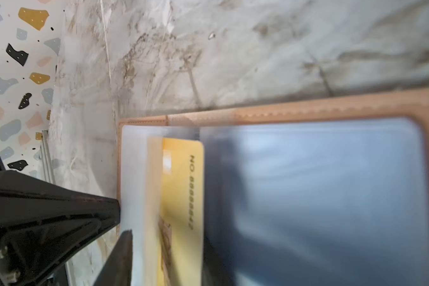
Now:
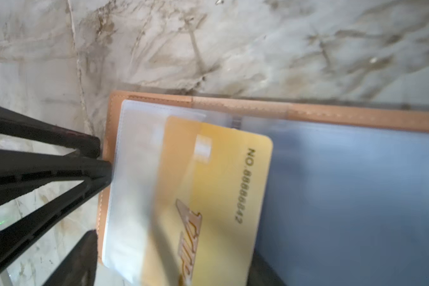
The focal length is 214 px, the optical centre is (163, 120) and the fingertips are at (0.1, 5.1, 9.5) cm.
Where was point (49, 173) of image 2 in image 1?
[64, 217]
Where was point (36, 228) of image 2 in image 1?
[60, 256]
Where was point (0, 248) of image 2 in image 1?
[37, 268]
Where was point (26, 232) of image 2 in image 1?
[54, 258]
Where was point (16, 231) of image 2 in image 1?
[47, 257]
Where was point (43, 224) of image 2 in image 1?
[66, 253]
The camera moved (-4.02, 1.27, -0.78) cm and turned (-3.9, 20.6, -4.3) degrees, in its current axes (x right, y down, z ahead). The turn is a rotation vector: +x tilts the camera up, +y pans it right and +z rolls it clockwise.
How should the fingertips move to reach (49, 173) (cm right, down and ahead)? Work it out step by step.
In image 1: (64, 217)
Lens distortion: small
With the camera's turn undone = (64, 217) rotated by (3.9, -20.6, 4.3) degrees = (-58, 212)
Disparity in x = -58 - 49 = -107 px
Pixels from centre = -58 - 163 = -221 px
Depth = (focal length · move right - pixels from centre · move ahead) / disparity = (214 · (-4.02) - (-221) · (-0.78)) / (-107) = (-860.28 - 172.38) / (-107) = -1032.66 / (-107) = 9.7 cm
Right of the camera ≈ -5.1 cm
Down from the camera ≈ 2.2 cm
Offset = (right, down, depth) - fingertips = (-5.1, 2.2, 9.7) - (0.1, 5.1, 9.5) = (-5.2, -2.9, 0.2) cm
Between the fingers? no
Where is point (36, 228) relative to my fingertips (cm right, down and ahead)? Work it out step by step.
In image 1: (60, 256)
Lens distortion: small
With the camera's turn undone = (60, 256) rotated by (3.9, -20.6, 4.3) degrees = (-66, 260)
Disparity in x = -66 - 36 = -102 px
Pixels from centre = -66 - 163 = -229 px
Depth = (focal length · move right - pixels from centre · move ahead) / disparity = (214 · (-4.02) - (-229) · (-0.78)) / (-102) = (-860.28 - 178.62) / (-102) = -1038.9 / (-102) = 10.2 cm
Right of the camera ≈ -6.1 cm
Down from the camera ≈ 4.8 cm
Offset = (right, down, depth) - fingertips = (-6.1, 4.8, 10.2) - (0.1, 5.1, 9.5) = (-6.2, -0.3, 0.7) cm
Between the fingers? no
